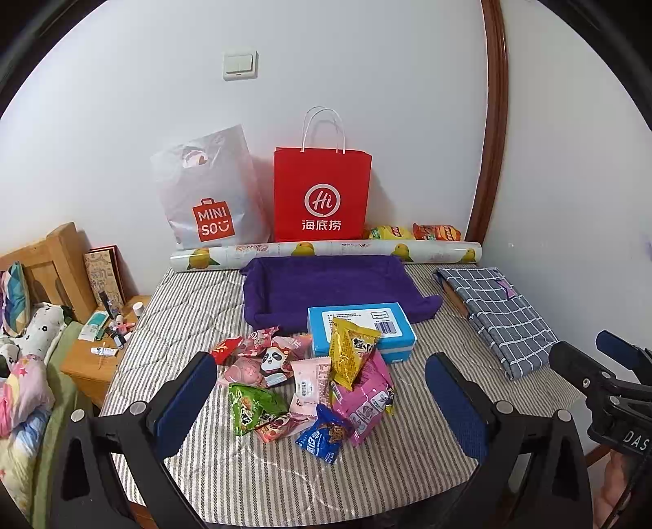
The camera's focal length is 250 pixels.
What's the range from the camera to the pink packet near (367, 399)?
27.1 cm
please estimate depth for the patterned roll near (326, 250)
58.4 cm
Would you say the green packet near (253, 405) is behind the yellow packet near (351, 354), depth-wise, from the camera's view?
Nope
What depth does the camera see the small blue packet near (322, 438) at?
25.3 cm
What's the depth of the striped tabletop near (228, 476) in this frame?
21.4 cm
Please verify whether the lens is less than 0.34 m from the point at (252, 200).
Nope
